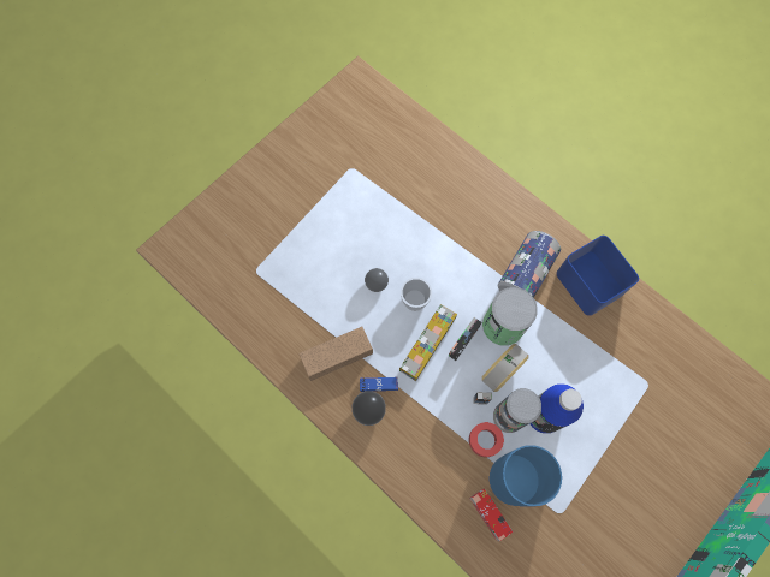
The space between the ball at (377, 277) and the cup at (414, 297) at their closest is 0.03 m.
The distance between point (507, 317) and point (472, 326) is 0.08 m.
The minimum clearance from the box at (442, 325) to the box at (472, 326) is 0.02 m.
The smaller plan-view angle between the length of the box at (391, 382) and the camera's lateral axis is 2°.
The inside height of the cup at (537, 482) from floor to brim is 0.13 m.
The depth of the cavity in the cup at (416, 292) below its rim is 0.04 m.
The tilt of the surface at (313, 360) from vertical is 90°.
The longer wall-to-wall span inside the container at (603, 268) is 0.10 m.
